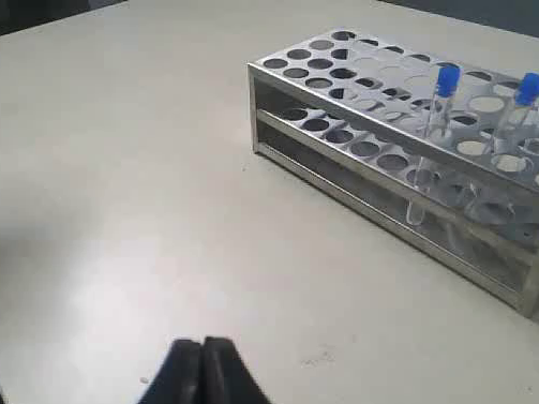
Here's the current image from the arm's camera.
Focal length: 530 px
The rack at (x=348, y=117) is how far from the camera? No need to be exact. 15 inches.
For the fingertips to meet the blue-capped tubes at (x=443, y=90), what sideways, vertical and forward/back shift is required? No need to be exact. Right: 6 inches, up: 2 inches and forward: 9 inches.
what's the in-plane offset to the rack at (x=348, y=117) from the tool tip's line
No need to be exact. Right: 4 inches and up: 1 inch.
